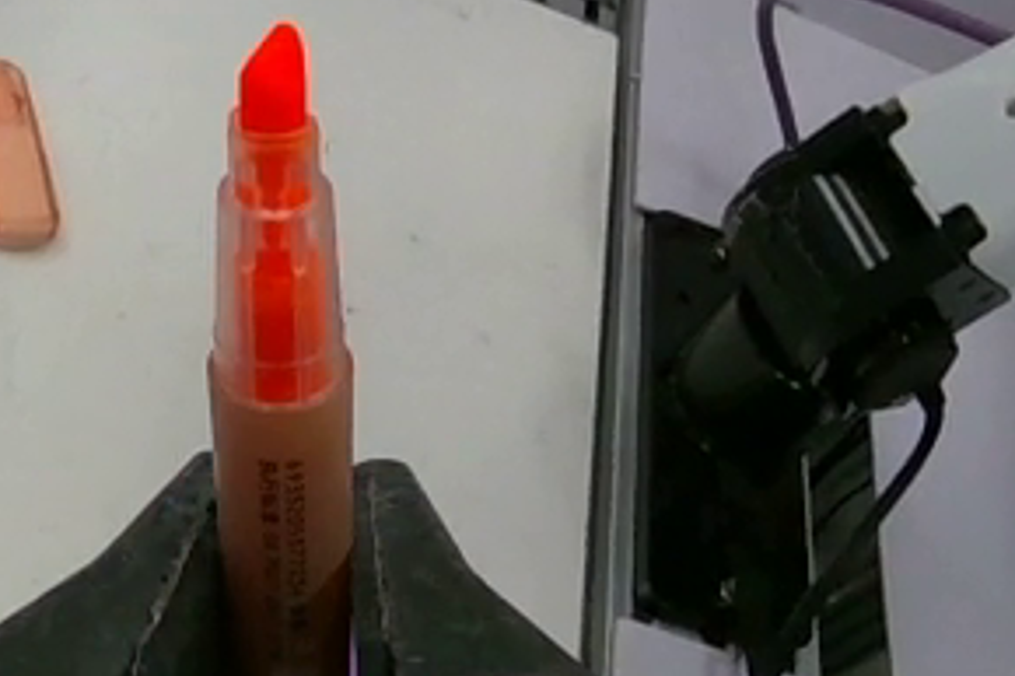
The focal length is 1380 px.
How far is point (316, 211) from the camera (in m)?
0.097
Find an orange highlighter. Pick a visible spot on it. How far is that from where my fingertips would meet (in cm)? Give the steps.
Where the fingertips would meet: at (299, 490), depth ~ 14.9 cm
Orange highlighter: at (274, 376), depth ~ 10.1 cm
Ahead = object depth - fingertip depth = 10.1 - 14.9 = -4.8 cm
Right of the fingertips ~ 0.0 cm
Down from the fingertips ~ -1.4 cm
Distance = sqrt(ahead**2 + right**2 + down**2) = sqrt((-4.8)**2 + 0.0**2 + (-1.4)**2) = 5.0 cm
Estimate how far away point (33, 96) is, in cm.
53.9
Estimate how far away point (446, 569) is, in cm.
10.8
